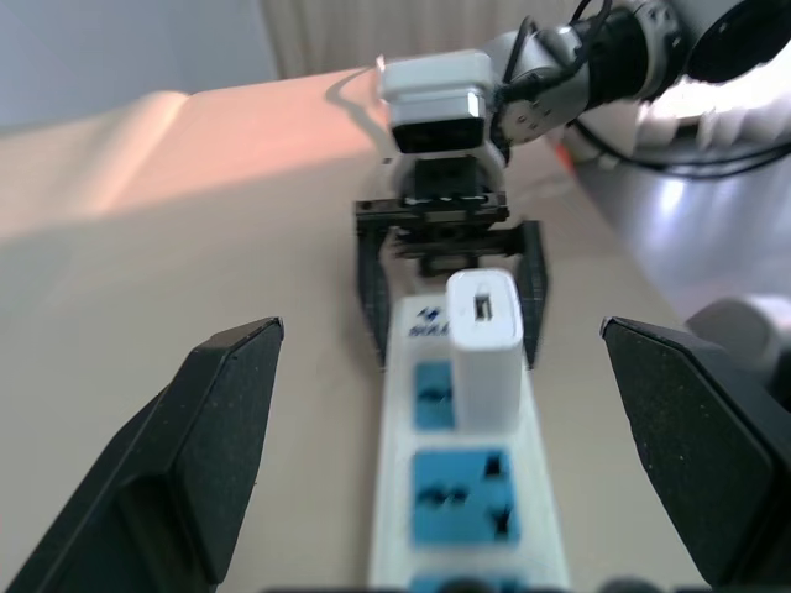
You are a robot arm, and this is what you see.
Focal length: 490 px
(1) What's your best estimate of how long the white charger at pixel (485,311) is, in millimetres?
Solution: 60 millimetres
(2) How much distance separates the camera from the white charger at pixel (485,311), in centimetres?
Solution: 16.3 centimetres
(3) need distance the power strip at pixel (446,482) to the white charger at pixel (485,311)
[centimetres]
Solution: 6.1 centimetres
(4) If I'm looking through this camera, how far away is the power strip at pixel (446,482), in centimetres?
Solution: 16.9 centimetres
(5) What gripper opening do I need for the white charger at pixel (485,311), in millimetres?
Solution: 22 millimetres
